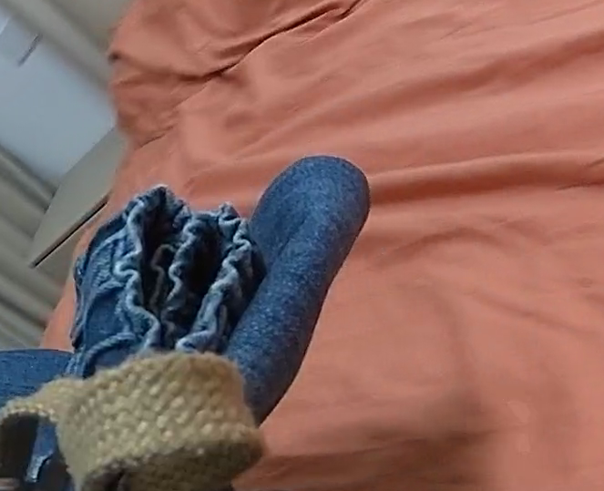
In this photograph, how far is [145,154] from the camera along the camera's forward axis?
107.7 cm

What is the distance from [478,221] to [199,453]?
37.0cm

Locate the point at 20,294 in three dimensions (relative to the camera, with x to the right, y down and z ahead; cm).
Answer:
(-66.8, 11.4, 152.0)

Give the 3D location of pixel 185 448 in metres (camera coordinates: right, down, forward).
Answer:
(-0.016, 0.029, 0.093)

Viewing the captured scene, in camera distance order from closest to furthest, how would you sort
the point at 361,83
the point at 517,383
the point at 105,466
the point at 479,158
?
the point at 105,466 → the point at 517,383 → the point at 479,158 → the point at 361,83

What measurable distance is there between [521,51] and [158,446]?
1.544 feet

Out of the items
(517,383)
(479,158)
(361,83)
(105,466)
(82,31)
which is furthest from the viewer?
(82,31)

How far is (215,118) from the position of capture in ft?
2.908

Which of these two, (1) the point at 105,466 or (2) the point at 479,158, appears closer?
(1) the point at 105,466

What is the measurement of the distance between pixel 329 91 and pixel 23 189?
4.356 feet

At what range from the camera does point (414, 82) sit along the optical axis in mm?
573

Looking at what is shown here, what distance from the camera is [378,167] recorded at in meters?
0.536

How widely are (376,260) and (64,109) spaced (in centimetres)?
145.3

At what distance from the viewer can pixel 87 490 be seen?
9.3 cm

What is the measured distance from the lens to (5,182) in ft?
5.620

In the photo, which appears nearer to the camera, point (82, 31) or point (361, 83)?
point (361, 83)

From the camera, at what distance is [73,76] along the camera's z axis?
164.1 cm

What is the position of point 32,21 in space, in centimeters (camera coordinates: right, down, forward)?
(-57.5, -51.2, 137.1)

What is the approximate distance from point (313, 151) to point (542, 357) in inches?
13.19

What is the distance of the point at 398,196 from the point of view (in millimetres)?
502

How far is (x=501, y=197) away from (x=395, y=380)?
13.8cm

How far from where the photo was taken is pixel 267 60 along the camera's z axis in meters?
0.836
